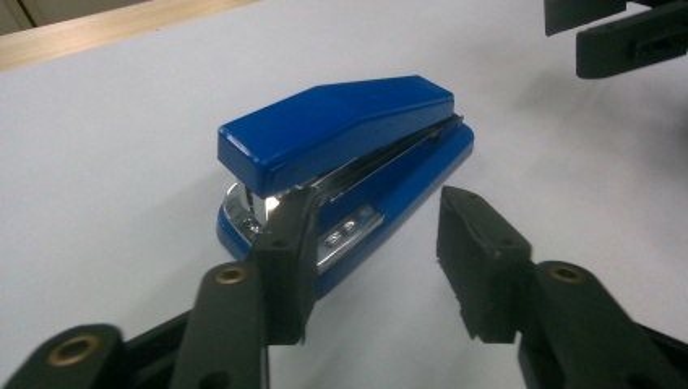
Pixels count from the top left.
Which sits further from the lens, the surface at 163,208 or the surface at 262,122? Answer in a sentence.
The surface at 163,208 lies farther out.
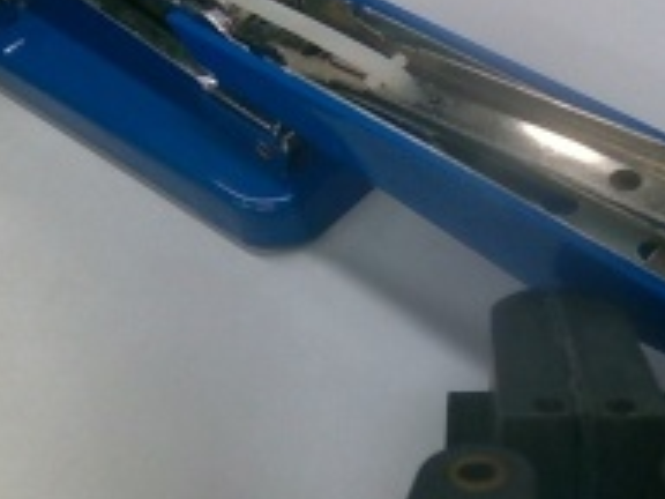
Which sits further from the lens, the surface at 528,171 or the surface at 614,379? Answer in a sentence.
The surface at 528,171 lies farther out.
